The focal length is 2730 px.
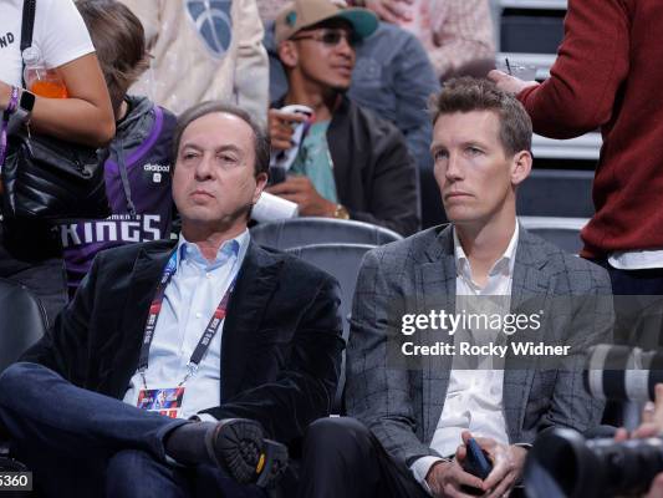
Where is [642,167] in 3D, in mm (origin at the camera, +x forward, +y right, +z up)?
(6208, 707, 185)

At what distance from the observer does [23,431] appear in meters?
6.49

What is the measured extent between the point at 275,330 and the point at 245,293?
0.14 m

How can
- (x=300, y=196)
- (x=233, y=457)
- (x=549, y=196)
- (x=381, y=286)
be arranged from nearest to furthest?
(x=233, y=457)
(x=381, y=286)
(x=300, y=196)
(x=549, y=196)

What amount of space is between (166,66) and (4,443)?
304cm

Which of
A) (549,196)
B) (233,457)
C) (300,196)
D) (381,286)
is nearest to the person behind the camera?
(233,457)

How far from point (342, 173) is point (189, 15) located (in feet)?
3.39

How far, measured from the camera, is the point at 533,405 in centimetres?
632

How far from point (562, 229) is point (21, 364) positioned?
3394 mm

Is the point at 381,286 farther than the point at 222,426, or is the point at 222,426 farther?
the point at 381,286

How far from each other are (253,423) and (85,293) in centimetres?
140

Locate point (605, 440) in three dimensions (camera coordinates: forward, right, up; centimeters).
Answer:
(378, 38, -26)

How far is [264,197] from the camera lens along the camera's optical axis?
923cm

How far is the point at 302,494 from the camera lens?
5.86m

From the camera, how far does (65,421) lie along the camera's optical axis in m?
6.26

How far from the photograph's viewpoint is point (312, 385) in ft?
21.4

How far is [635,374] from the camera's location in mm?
3960

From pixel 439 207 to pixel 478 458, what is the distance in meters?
5.52

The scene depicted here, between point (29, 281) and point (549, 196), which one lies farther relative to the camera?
point (549, 196)

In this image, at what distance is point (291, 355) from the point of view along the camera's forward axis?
663 centimetres

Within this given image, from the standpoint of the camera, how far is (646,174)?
6204 mm

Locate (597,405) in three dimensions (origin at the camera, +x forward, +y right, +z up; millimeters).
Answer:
(6332, 618, -362)

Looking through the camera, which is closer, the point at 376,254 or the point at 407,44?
the point at 376,254
